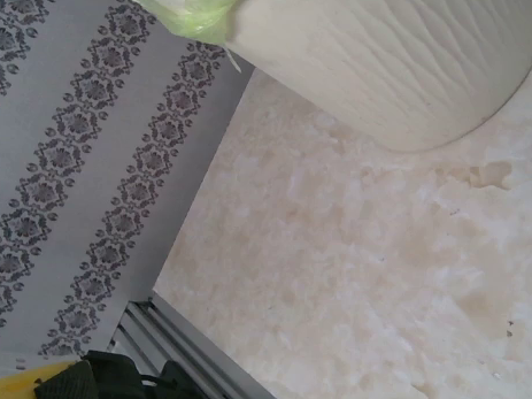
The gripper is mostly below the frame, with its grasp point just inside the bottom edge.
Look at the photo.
Q1. the move, not forward, that aims the claw at the cream-white bin at 409,32? Report lengths in centimetres. Answer in JSON. Positive means right and down.
A1. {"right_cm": 6.9, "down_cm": -4.8}

Q2. How far forward is the cream-white bin at 409,32, measured from the fingertips along where the gripper points? Report lengths in centimetres. Answer in JSON.
A2. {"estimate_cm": 27.8}

